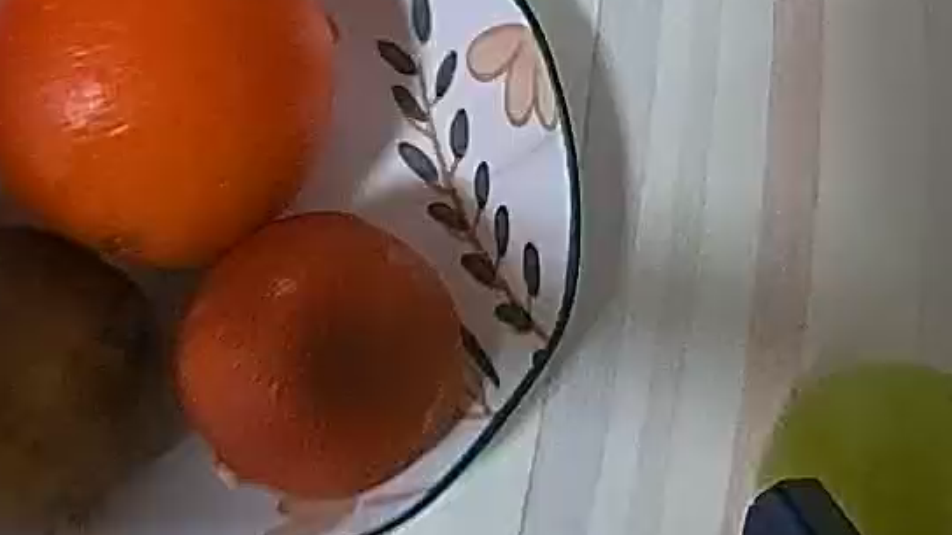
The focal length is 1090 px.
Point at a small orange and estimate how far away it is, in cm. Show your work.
Position in the image: (318, 344)
Edges: (205, 441), (434, 272)
Span in the image = √((434 - 205)² + (441 - 272)²) = 285 px
True span ≈ 5.2 cm
Distance from the camera = focal length · true span / span in the image = 1090 · 5.2 / 285 = 19.9 cm
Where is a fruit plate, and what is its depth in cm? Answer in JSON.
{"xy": [454, 146], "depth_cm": 24.5}
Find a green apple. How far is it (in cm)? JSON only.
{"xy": [912, 446], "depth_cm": 16.9}
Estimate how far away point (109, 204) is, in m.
0.201
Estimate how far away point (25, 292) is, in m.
0.204
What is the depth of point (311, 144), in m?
0.216
